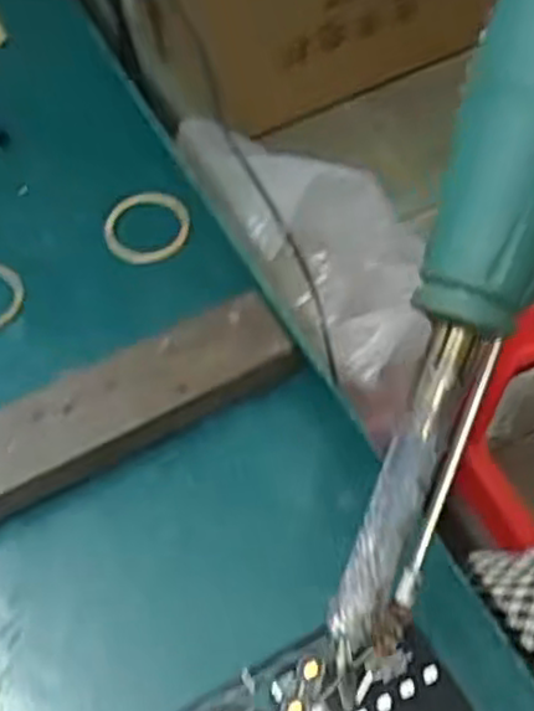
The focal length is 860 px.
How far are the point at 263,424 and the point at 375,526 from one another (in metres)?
0.097

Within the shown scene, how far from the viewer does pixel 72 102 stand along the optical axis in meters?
0.399

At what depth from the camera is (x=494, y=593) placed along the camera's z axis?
0.399 meters

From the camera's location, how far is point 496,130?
21.0 centimetres

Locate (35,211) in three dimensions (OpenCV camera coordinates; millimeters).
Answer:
(-88, -52, 369)

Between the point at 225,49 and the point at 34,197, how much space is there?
1.215 metres

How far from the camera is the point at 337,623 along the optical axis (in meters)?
0.214

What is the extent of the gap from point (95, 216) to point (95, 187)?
1.3cm

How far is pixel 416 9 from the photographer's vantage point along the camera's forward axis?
1443 millimetres

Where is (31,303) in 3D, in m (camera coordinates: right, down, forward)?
(-0.085, -0.016, 0.342)

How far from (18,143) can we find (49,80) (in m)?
0.036

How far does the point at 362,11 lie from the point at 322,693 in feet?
4.160

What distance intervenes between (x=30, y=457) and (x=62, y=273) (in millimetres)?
89

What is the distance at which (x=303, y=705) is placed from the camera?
0.247m

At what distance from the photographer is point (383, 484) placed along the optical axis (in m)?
0.214

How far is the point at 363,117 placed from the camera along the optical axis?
57.38 inches

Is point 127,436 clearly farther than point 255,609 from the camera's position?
Yes

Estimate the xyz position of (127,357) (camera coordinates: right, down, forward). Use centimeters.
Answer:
(-4.6, 0.3, 30.7)

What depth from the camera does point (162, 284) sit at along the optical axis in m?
0.346
